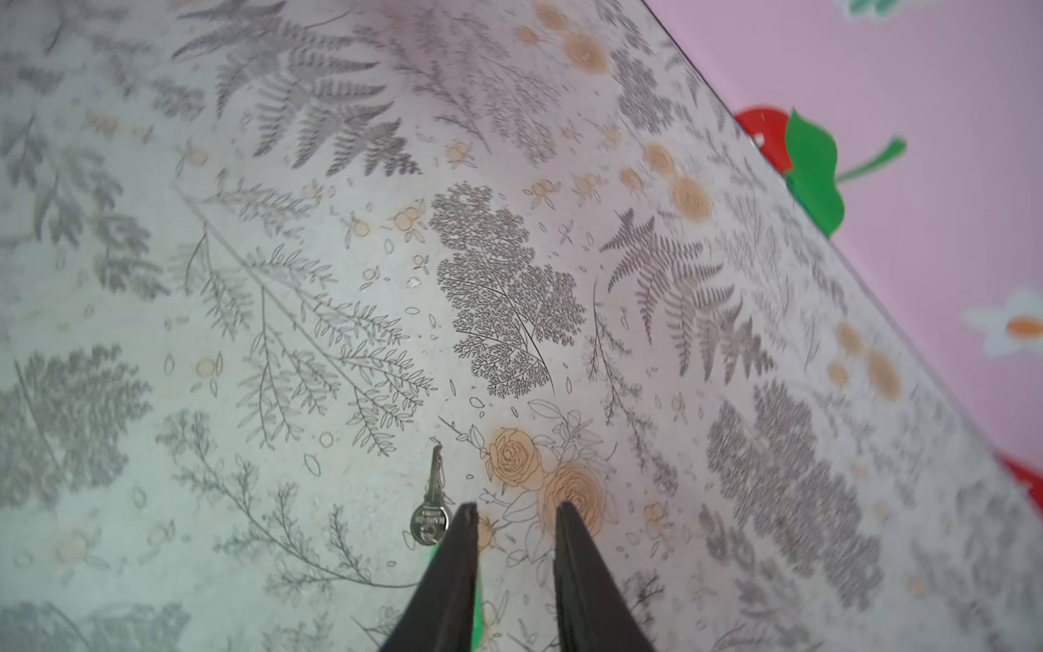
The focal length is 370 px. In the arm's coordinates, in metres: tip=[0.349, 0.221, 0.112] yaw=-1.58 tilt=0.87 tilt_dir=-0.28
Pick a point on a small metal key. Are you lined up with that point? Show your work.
Small metal key: pixel (433, 509)
Spot straight below the gripper: (450, 497)
Error right in the image ≈ -0.009 m
Error up in the image ≈ -0.005 m
Image right, in the arm's axes = (cos(yaw), sin(yaw)) = (cos(-1.58), sin(-1.58)) = (-0.009, -1.000)
Image up, in the arm's axes = (-sin(yaw), cos(yaw)) = (1.000, -0.009)
Move = error right * image right + error up * image up = -0.009 * (-0.009, -1.000) + (-0.005) * (1.000, -0.009) = (-0.005, 0.009) m
Target = tip + move = (0.349, 0.221) + (-0.005, 0.009) = (0.344, 0.230) m
Distance to move = sqrt((-0.005)^2 + 0.009^2) = 0.010 m
Lined up (within 0.02 m)? 0.010 < 0.02, so yes
